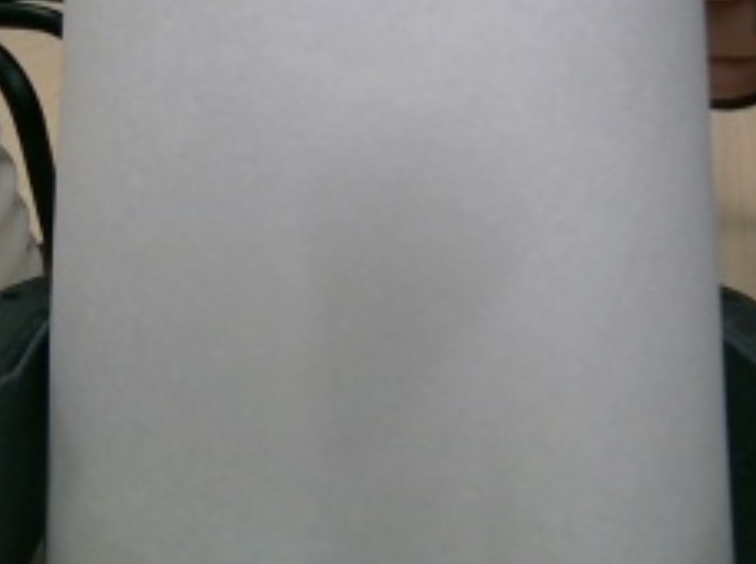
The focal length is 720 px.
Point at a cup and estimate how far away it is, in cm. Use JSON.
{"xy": [387, 265], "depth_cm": 5.8}
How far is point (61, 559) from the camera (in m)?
0.073
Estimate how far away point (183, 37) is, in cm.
6.1
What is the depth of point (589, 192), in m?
0.060
